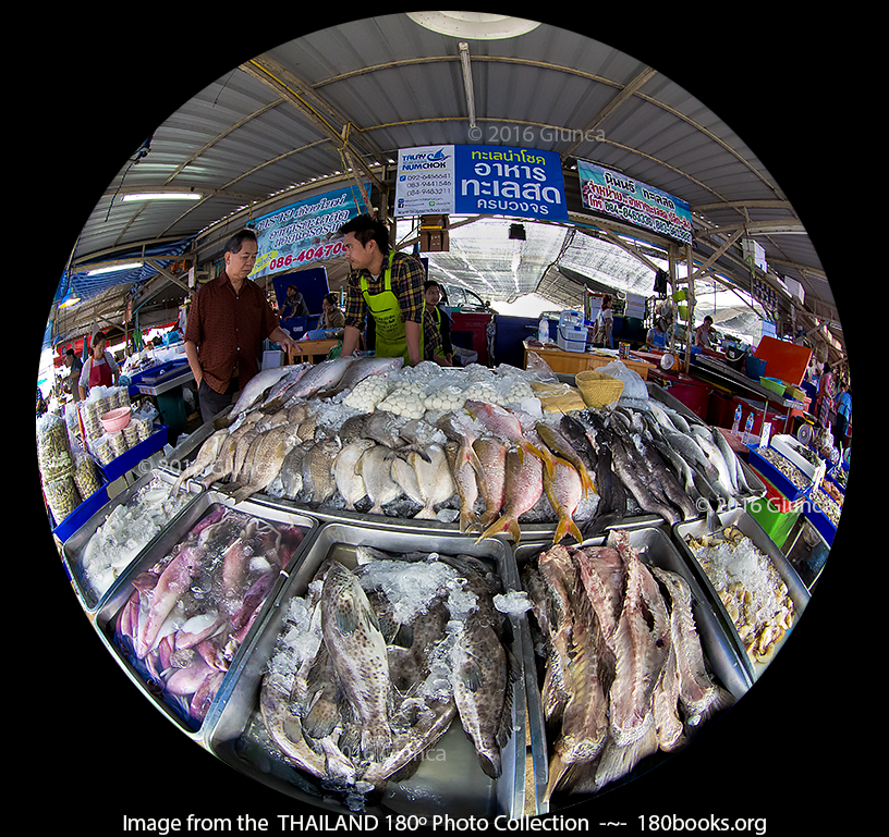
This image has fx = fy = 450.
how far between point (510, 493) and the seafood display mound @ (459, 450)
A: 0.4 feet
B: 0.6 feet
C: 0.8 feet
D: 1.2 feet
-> C
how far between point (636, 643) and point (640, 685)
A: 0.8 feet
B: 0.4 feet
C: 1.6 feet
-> B
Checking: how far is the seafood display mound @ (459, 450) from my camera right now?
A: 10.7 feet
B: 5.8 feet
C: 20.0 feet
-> B
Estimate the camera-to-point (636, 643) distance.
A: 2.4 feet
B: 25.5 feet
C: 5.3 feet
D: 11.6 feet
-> C
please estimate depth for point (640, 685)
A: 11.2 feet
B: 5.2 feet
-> B
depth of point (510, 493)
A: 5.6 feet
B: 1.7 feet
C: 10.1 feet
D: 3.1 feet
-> A
